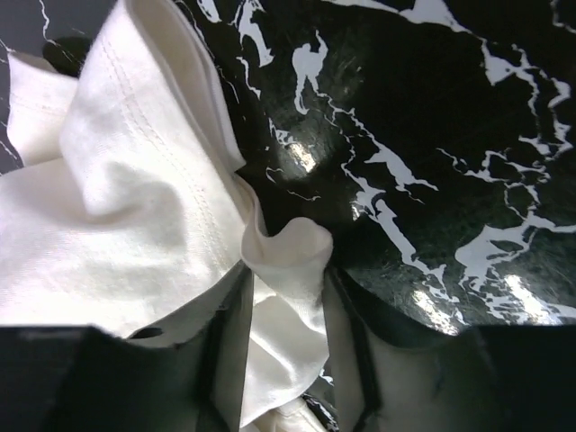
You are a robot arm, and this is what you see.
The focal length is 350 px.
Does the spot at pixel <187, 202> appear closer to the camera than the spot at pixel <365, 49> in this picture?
No.

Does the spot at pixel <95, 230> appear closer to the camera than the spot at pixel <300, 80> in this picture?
No.

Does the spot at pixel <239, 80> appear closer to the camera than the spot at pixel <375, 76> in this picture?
No.

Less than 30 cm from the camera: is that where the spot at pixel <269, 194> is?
Yes.

